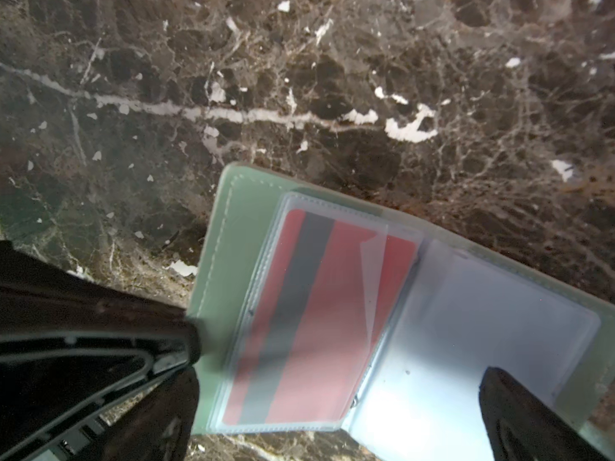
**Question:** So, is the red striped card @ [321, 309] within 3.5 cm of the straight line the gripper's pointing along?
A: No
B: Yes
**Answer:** B

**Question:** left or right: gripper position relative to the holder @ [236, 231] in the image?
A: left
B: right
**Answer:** B

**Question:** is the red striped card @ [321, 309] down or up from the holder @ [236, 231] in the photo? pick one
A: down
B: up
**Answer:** A

